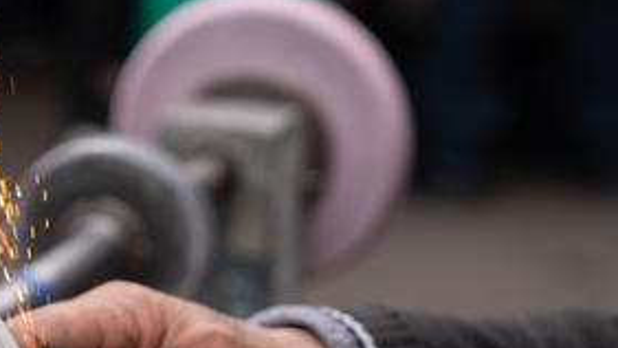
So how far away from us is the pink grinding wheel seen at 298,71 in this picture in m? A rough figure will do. 1.9 metres
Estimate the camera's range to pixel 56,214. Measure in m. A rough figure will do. 1.6 metres
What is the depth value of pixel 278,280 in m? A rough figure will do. 1.8 metres
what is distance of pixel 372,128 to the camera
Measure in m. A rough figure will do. 1.9 metres
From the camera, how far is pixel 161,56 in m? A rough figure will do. 2.0 metres
